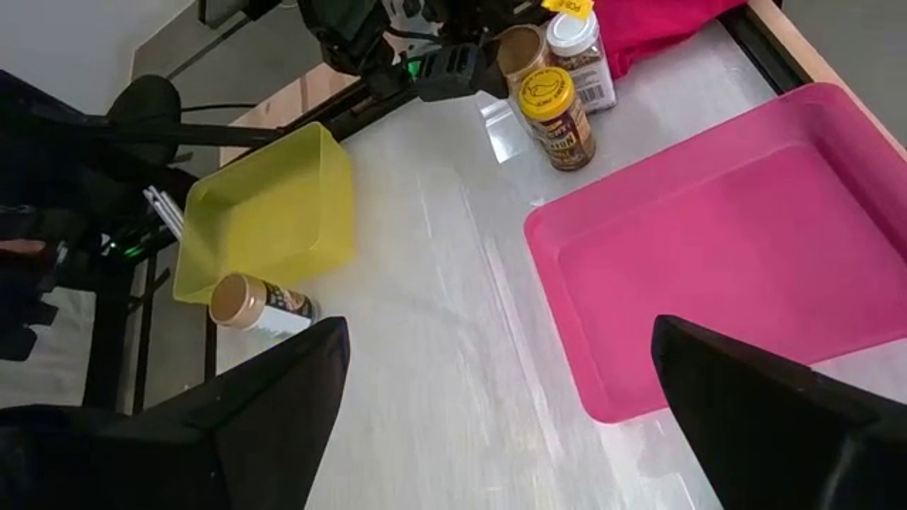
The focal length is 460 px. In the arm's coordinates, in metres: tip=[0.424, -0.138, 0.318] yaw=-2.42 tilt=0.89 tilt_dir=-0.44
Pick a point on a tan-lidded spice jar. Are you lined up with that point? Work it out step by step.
Tan-lidded spice jar: at (257, 306)
Going straight down, the gripper lands at: (648, 428)
Gap right in the image ≈ -0.355 m
Gap up in the image ≈ 0.123 m
Image right, in the arm's axes = (cos(yaw), sin(yaw)) = (cos(-2.42), sin(-2.42)) = (-0.751, -0.661)
Image up, in the arm's axes = (-sin(yaw), cos(yaw)) = (0.661, -0.751)
Move = gap right * image right + gap up * image up = -0.355 * (-0.751, -0.661) + 0.123 * (0.661, -0.751) = (0.348, 0.142) m
New position = tip + move = (0.424, -0.138) + (0.348, 0.142) = (0.772, 0.004) m
Distance to move = sqrt(0.348^2 + 0.142^2) = 0.376 m
Lined up (within 0.02 m)? 0.376 >= 0.02, so no
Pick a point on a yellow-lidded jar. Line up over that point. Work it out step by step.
Yellow-lidded jar: at (549, 101)
Going straight down, the gripper lands at: (648, 428)
Gap right in the image ≈ -0.028 m
Gap up in the image ≈ 0.257 m
Image right, in the arm's axes = (cos(yaw), sin(yaw)) = (cos(-2.42), sin(-2.42)) = (-0.751, -0.661)
Image up, in the arm's axes = (-sin(yaw), cos(yaw)) = (0.661, -0.751)
Move = gap right * image right + gap up * image up = -0.028 * (-0.751, -0.661) + 0.257 * (0.661, -0.751) = (0.191, -0.174) m
New position = tip + move = (0.424, -0.138) + (0.191, -0.174) = (0.615, -0.312) m
Distance to move = sqrt(0.191^2 + (-0.174)^2) = 0.258 m
Lined up already (within 0.02 m)? 0.258 >= 0.02, so no
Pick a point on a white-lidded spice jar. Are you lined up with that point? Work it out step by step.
White-lidded spice jar: at (571, 36)
Going straight down, the gripper lands at: (648, 428)
Gap right in the image ≈ -0.002 m
Gap up in the image ≈ 0.316 m
Image right, in the arm's axes = (cos(yaw), sin(yaw)) = (cos(-2.42), sin(-2.42)) = (-0.751, -0.661)
Image up, in the arm's axes = (-sin(yaw), cos(yaw)) = (0.661, -0.751)
Move = gap right * image right + gap up * image up = -0.002 * (-0.751, -0.661) + 0.316 * (0.661, -0.751) = (0.210, -0.236) m
New position = tip + move = (0.424, -0.138) + (0.210, -0.236) = (0.634, -0.374) m
Distance to move = sqrt(0.210^2 + (-0.236)^2) = 0.316 m
Lined up (within 0.02 m)? 0.316 >= 0.02, so no
